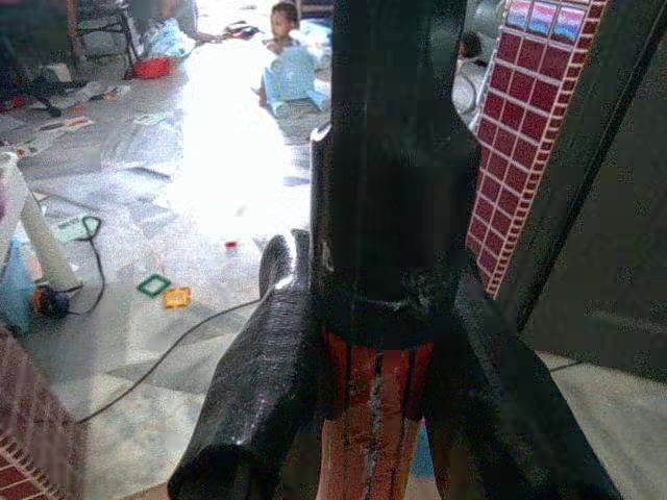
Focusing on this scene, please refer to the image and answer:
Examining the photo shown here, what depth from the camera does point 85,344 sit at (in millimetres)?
992

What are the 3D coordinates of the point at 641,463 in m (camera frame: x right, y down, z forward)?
(0.594, 0.420, 0.825)

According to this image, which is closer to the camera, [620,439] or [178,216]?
[620,439]

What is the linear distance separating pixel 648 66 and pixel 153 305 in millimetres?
1120

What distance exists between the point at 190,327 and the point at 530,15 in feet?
3.091

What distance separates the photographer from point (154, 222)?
1.368 metres

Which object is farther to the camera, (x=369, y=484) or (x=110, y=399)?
(x=110, y=399)

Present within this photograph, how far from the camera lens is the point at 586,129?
0.675 meters

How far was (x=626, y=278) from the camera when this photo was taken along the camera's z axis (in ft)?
2.765

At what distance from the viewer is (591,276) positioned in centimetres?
86.2

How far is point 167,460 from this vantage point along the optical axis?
0.798 metres

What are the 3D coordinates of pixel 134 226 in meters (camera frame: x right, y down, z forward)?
(-0.640, -0.066, 1.350)

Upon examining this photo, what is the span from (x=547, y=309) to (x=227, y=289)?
2.585 ft

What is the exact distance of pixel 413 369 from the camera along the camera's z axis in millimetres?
67

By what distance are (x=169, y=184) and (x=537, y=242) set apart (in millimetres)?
1250

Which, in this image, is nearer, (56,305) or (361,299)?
(361,299)

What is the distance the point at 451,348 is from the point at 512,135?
0.764m

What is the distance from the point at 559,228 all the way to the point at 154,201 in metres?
1.238

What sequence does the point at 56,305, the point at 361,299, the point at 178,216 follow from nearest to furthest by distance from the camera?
the point at 361,299 < the point at 56,305 < the point at 178,216

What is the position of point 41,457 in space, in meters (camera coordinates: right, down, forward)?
(-0.444, 0.317, 0.639)

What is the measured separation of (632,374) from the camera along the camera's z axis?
96.9 centimetres

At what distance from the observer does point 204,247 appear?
4.199 ft

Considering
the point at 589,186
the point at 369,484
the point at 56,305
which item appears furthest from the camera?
the point at 56,305
